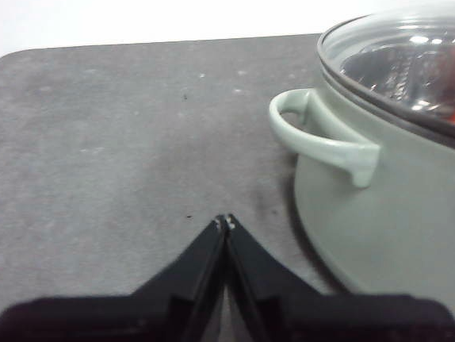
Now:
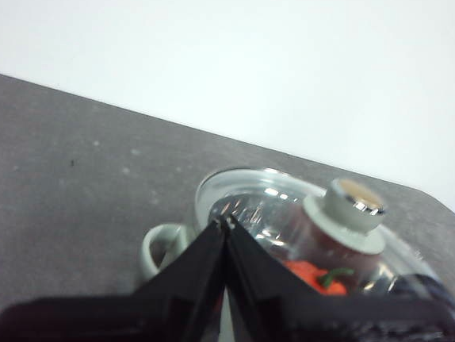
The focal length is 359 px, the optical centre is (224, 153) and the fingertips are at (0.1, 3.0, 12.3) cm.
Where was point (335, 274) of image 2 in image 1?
out of view
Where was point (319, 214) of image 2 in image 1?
out of view
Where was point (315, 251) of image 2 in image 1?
out of view
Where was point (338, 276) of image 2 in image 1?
out of view
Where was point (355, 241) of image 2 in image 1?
out of view
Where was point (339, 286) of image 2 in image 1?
out of view
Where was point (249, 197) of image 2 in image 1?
[388, 51]
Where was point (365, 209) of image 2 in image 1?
out of view
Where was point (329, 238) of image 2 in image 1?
out of view
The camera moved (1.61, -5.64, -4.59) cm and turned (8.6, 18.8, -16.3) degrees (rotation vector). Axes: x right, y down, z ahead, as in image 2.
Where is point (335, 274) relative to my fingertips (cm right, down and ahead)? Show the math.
Same point in image 1: out of view, so can't triangulate
Depth by eye ~ 27.1 cm
Right of the camera ~ 8.3 cm
Down from the camera ~ 9.0 cm
Offset = (right, down, depth) - fingertips = (8.3, 9.0, 27.1) - (0.1, 3.0, 12.3) = (8.2, 6.0, 14.8) cm
Would closing now pinch that exact spot? no
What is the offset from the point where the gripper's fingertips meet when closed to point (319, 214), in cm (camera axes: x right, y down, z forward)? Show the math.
Same point in image 1: out of view, so can't triangulate
Depth by eye ~ 28.3 cm
Right of the camera = (x - centre x) * depth / focal length = (319 - 224) * 28.3 / 359 = 7.5 cm
Down from the camera = (y - centre y) * depth / focal length = (214 - 153) * 28.3 / 359 = 4.8 cm
Offset = (right, down, depth) - fingertips = (7.5, 4.8, 28.3) - (0.1, 3.0, 12.3) = (7.4, 1.8, 16.0) cm
Would closing now pinch that exact spot? no
